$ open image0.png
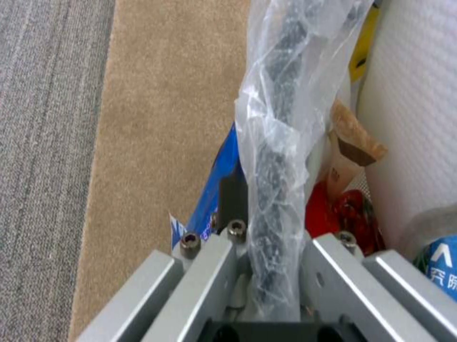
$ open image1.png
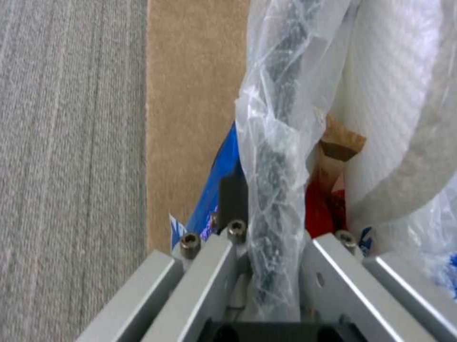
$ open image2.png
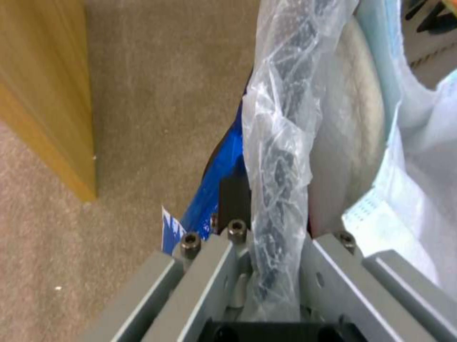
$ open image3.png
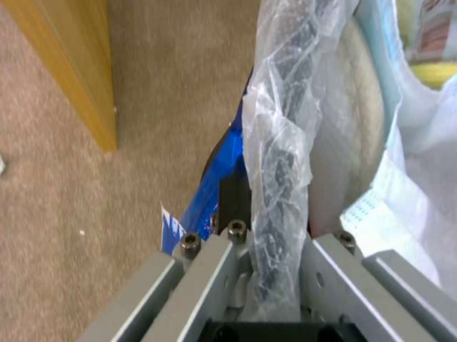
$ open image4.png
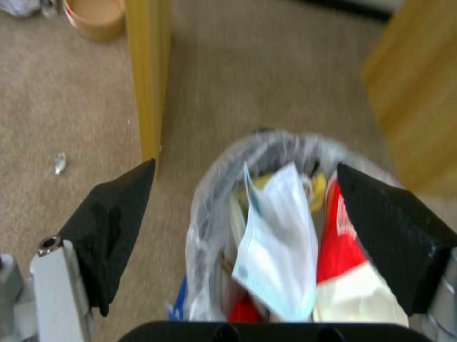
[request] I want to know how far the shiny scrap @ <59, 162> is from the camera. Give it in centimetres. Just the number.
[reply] 46.8
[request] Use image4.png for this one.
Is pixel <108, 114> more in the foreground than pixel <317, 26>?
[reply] yep
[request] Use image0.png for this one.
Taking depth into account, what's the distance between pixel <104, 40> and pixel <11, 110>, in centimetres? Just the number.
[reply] 20.5
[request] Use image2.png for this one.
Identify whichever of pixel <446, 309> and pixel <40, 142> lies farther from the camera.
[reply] pixel <40, 142>
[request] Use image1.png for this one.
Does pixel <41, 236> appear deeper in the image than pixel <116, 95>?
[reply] nope
